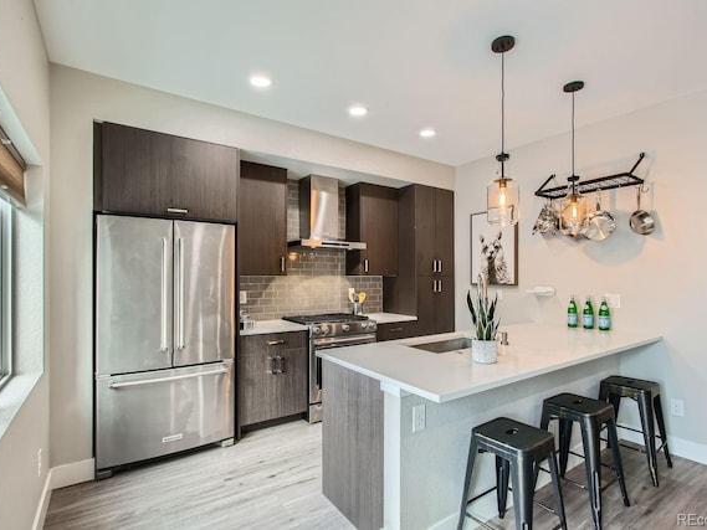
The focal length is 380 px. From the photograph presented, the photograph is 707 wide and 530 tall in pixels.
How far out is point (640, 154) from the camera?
3088mm

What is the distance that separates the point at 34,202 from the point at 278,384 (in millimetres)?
2186

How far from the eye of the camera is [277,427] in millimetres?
3497

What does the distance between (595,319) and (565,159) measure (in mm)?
1510

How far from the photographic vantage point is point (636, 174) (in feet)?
10.2

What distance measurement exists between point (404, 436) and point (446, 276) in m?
3.10

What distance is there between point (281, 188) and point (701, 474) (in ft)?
13.0

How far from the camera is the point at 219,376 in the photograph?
3038 mm

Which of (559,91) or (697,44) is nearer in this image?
(697,44)

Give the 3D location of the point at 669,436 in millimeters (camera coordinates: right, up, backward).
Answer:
(2447, -1329, -2944)

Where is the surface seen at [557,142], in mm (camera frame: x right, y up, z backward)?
(1968, 1187, -3682)

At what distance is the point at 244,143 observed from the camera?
327cm

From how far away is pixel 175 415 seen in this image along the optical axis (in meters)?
2.86

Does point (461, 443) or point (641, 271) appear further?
point (641, 271)

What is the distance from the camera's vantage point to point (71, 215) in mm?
2591

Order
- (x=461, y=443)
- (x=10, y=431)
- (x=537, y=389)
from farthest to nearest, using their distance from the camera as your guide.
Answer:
(x=537, y=389), (x=461, y=443), (x=10, y=431)

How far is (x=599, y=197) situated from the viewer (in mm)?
3256

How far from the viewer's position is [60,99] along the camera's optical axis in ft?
8.40

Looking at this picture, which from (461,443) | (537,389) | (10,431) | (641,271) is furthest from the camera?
(641,271)

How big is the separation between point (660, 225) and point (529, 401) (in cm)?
184

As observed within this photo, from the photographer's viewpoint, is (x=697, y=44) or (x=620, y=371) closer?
(x=697, y=44)

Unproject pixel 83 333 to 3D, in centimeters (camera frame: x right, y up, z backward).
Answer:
(-180, -46, -260)

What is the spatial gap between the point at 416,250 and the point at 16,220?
136 inches
